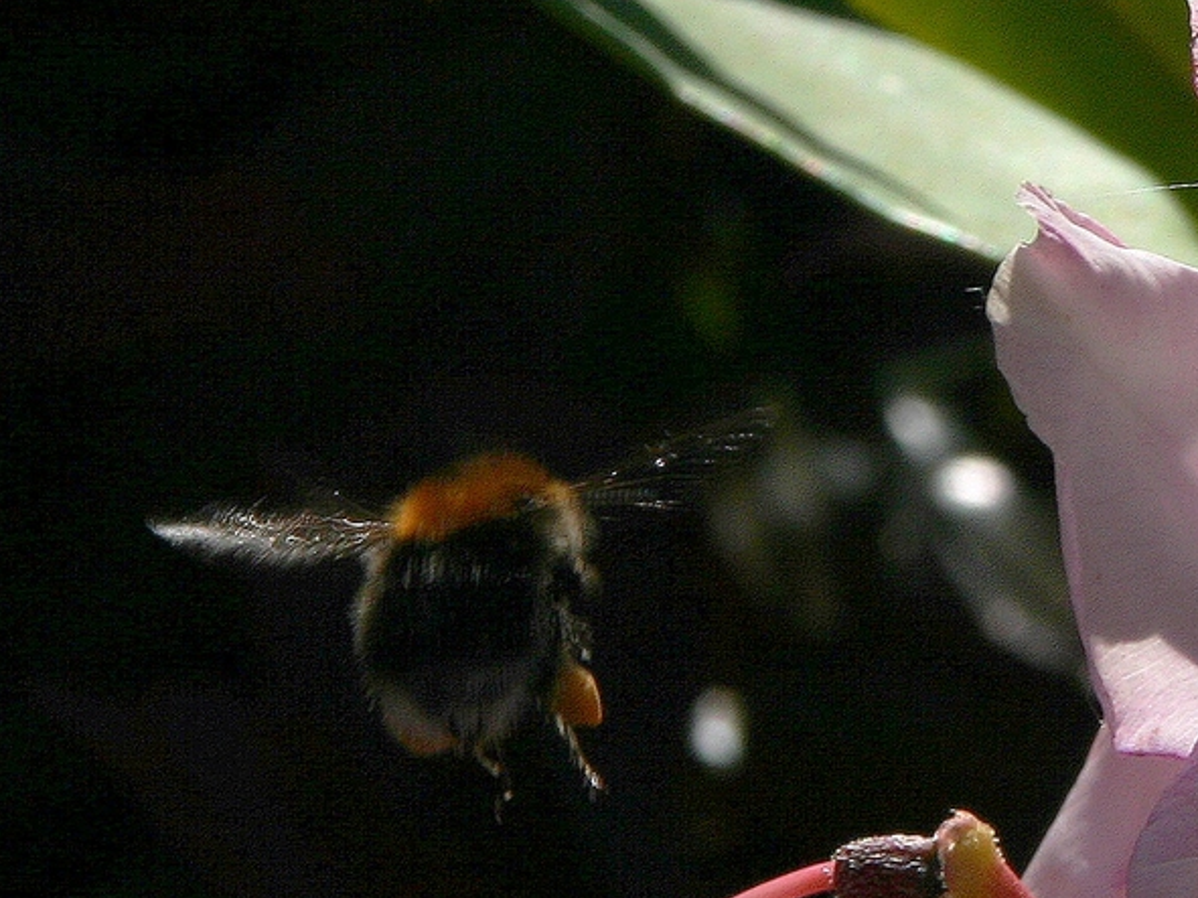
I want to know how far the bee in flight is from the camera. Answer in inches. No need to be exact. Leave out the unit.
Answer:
6
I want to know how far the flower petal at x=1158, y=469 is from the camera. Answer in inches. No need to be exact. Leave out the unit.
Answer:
5
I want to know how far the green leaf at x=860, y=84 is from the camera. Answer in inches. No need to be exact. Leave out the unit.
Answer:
8
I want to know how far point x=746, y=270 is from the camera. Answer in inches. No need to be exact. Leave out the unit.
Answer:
8
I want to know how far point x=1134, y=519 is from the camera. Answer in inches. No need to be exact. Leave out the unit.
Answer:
5
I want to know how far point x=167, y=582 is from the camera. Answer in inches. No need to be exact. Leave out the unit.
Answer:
6
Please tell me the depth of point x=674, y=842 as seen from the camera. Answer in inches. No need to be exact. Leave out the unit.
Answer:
8
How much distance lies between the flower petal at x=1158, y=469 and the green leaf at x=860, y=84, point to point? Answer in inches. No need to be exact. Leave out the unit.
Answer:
3
